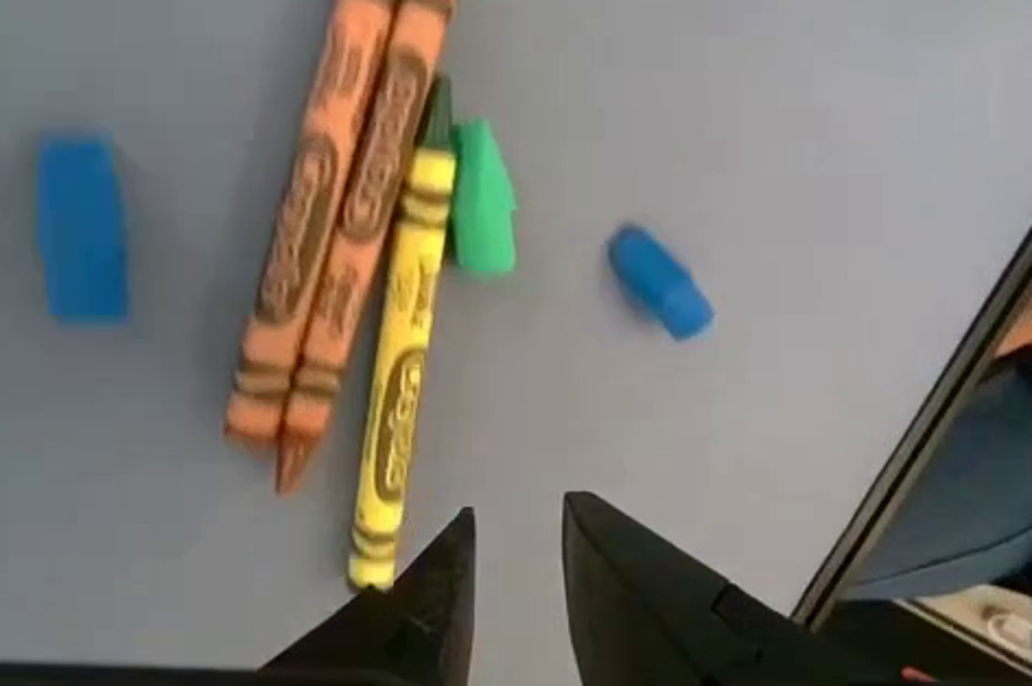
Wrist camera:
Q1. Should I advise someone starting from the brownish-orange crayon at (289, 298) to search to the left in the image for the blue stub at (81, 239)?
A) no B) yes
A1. B

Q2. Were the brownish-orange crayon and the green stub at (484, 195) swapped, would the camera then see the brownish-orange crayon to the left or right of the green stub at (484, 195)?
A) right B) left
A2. A

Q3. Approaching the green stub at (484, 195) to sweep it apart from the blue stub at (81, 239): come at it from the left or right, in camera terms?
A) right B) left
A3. B

